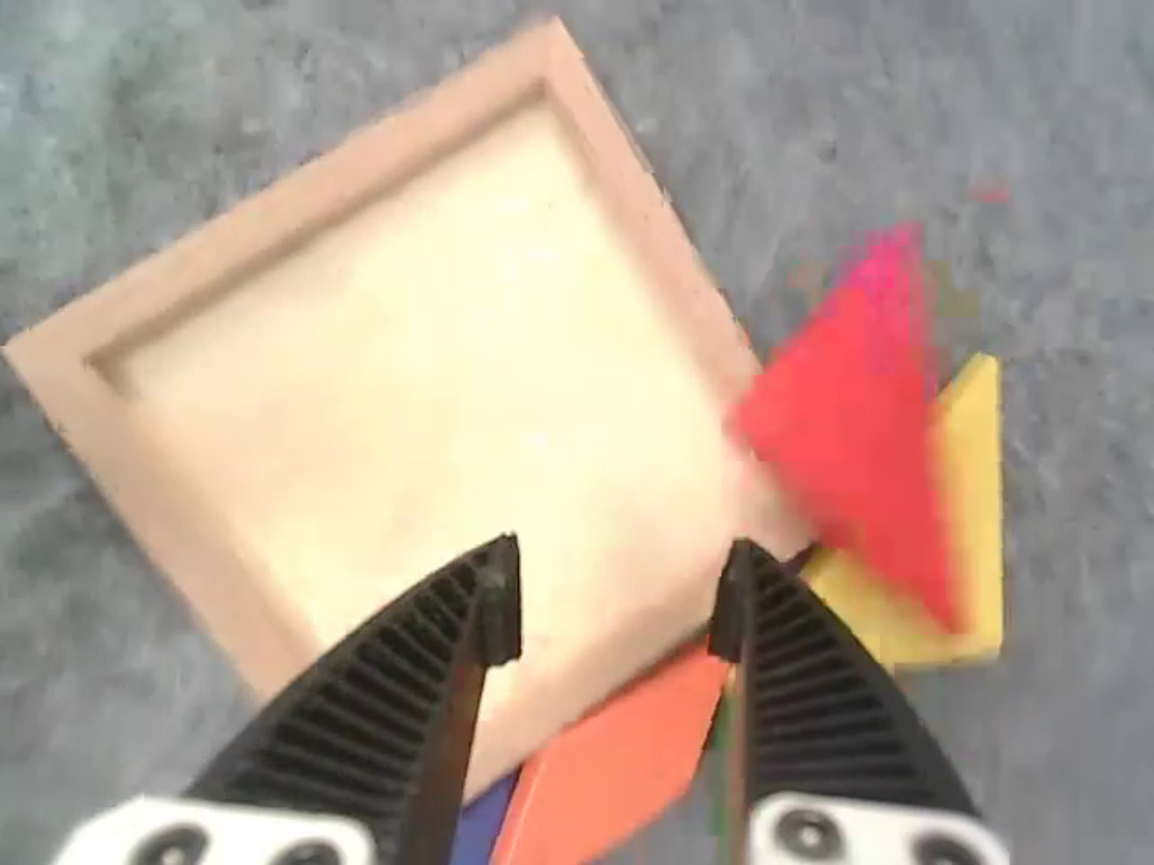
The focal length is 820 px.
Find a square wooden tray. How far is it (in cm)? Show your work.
Pixel: (455, 337)
Edges: (279, 180), (594, 704)
Apparent span = √((594 - 279)² + (704 - 180)²) = 611 px
Actual span ≈ 13.1 cm
Distance from the camera = focal length × actual span / apparent span = 820 × 13.1 / 611 = 17.6 cm
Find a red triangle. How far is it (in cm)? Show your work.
Pixel: (848, 382)
Edges: (752, 447), (929, 428)
Apparent span = √((929 - 752)² + (447 - 428)²) = 178 px
Actual span ≈ 4.4 cm
Distance from the camera = focal length × actual span / apparent span = 820 × 4.4 / 178 = 20.3 cm
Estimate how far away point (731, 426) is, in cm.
19.0
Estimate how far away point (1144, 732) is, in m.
0.216
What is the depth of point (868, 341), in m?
0.191
